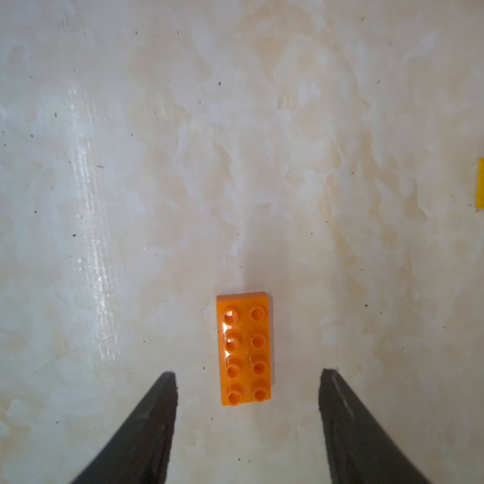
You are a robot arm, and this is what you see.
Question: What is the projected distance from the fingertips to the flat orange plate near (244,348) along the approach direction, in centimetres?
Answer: 5.7

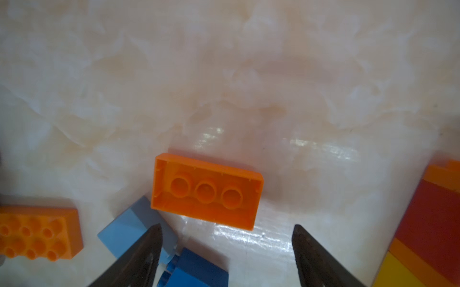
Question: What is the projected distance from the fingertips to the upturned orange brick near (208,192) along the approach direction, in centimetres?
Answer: 1.3

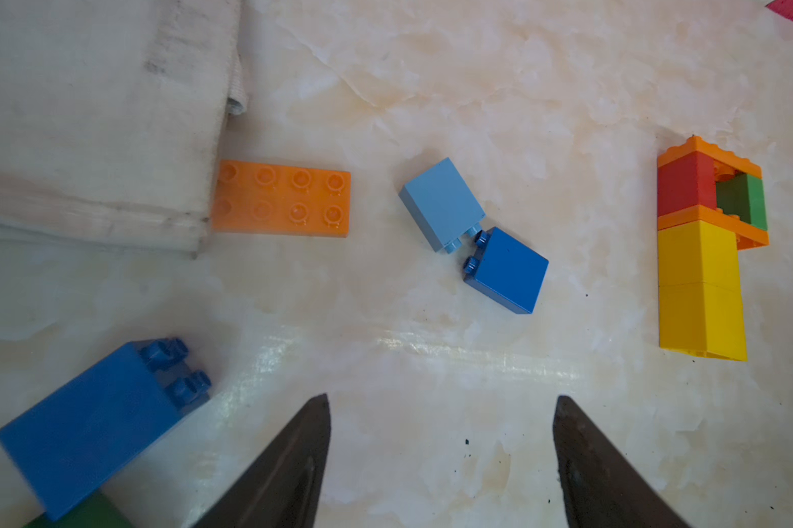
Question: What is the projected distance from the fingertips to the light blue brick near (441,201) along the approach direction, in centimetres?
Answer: 10.9

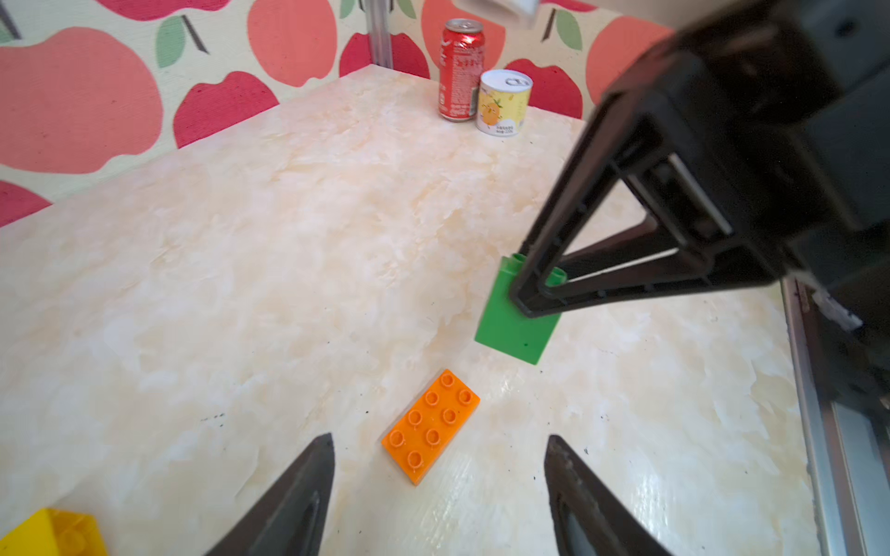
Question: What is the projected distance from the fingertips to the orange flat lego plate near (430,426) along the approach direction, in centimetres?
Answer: 7.6

